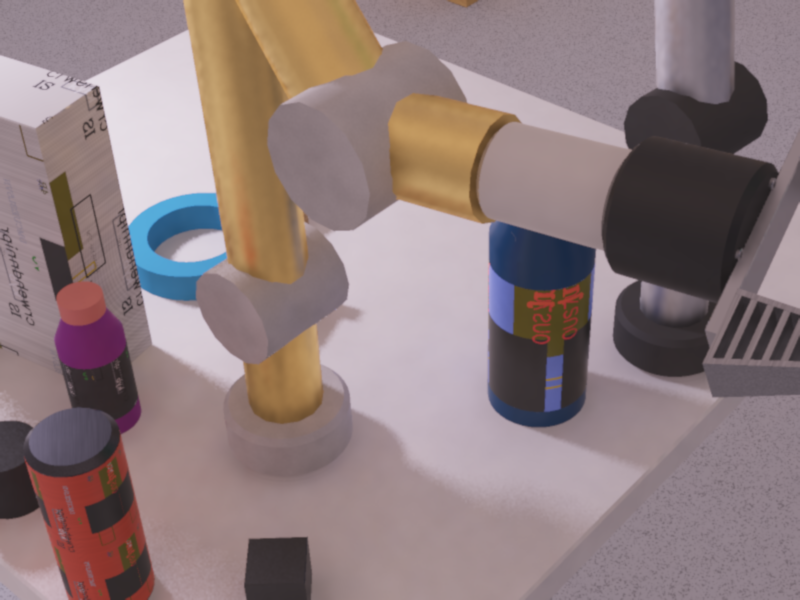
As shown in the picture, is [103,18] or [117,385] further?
[103,18]

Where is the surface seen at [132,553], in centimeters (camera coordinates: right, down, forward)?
(-15.6, 14.8, 77.5)

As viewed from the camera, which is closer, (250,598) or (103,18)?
(250,598)

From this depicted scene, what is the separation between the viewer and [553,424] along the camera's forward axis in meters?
0.91

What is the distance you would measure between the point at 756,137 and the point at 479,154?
354 millimetres

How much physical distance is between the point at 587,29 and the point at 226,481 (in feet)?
6.39

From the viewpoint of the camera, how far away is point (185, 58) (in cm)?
133.5

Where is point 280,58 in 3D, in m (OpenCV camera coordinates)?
(-0.056, -0.113, 0.620)

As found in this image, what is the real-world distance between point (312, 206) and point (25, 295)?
387mm

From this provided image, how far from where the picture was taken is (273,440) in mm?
865

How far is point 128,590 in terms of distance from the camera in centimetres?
78.6

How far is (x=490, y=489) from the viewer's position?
34.29 inches

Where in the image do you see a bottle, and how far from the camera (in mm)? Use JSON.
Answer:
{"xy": [538, 325], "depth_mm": 855}

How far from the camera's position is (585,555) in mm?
851

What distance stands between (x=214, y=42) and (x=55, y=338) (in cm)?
27.6

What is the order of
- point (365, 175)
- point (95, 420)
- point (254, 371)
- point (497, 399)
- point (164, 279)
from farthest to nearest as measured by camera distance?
point (164, 279)
point (497, 399)
point (254, 371)
point (95, 420)
point (365, 175)

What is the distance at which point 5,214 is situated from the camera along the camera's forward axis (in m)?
0.89

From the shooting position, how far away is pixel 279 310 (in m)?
0.80
